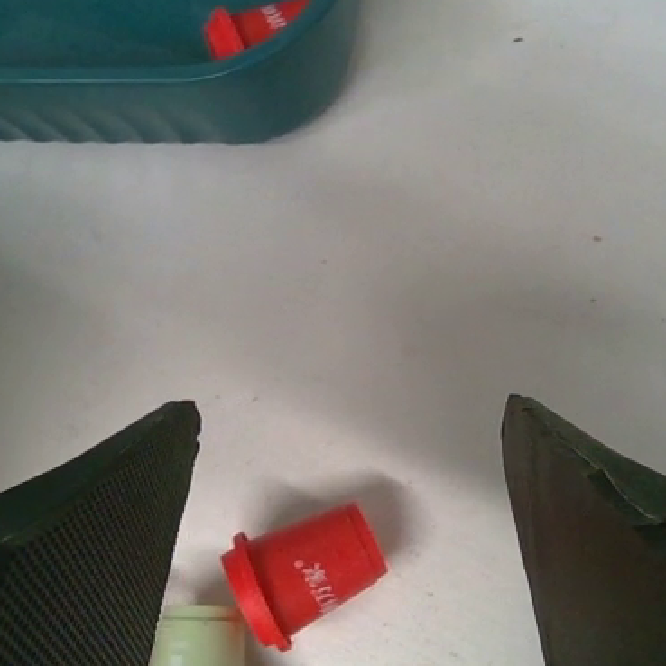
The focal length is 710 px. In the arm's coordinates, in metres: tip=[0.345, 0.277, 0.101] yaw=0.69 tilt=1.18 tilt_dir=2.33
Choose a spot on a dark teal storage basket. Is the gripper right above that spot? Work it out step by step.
Dark teal storage basket: at (65, 33)
Where the gripper would land: (380, 467)
Offset right in the picture ~ -0.127 m
Offset up in the picture ~ 0.182 m
Picture right, in the arm's axes = (cos(yaw), sin(yaw)) = (cos(0.69), sin(0.69)) = (0.771, 0.637)
Picture up, in the arm's axes = (-sin(yaw), cos(yaw)) = (-0.637, 0.771)
Move = offset right * picture right + offset up * picture up = -0.127 * (0.771, 0.637) + 0.182 * (-0.637, 0.771) = (-0.214, 0.059) m
Target = tip + move = (0.345, 0.277) + (-0.214, 0.059) = (0.131, 0.336) m
Distance to move = sqrt((-0.214)**2 + 0.059**2) = 0.222 m
Lined up (within 0.02 m)? 0.222 >= 0.02, so no
